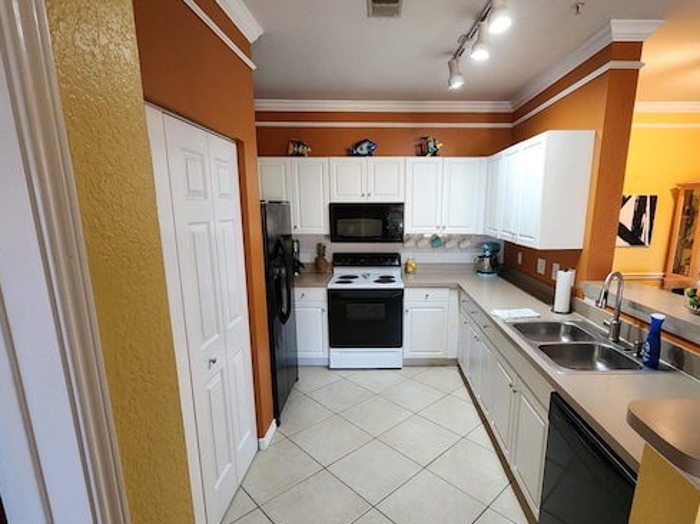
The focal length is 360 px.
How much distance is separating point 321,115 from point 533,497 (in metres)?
3.59

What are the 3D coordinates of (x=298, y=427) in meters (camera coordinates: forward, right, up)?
(2.60, -0.37, -1.23)

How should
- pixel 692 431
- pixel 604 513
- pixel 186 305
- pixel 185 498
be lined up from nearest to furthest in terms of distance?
pixel 692 431 < pixel 185 498 < pixel 604 513 < pixel 186 305

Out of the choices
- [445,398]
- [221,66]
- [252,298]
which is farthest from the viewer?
[445,398]

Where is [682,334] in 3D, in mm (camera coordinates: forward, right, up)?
(1556, 1587, -345)

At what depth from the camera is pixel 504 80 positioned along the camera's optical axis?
9.80 ft

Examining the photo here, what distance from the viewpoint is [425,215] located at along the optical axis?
11.9ft

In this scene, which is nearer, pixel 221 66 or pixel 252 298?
pixel 221 66

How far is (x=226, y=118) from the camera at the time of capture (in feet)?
6.53

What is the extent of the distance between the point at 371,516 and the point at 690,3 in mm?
3093

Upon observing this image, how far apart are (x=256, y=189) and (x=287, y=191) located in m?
1.27

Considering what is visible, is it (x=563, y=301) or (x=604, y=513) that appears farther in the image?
(x=563, y=301)

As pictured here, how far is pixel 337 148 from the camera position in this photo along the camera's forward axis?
12.5ft

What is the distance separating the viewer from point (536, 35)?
220cm

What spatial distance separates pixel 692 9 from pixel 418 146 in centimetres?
221

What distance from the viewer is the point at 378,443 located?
2364 millimetres

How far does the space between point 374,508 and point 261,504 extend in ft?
2.04

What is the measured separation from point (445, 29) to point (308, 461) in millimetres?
2764

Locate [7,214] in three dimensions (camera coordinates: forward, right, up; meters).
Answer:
(0.46, -0.39, 0.05)

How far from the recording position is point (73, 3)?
0.59m

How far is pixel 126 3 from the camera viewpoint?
0.73m

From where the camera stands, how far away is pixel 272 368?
101 inches

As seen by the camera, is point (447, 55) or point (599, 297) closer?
point (599, 297)
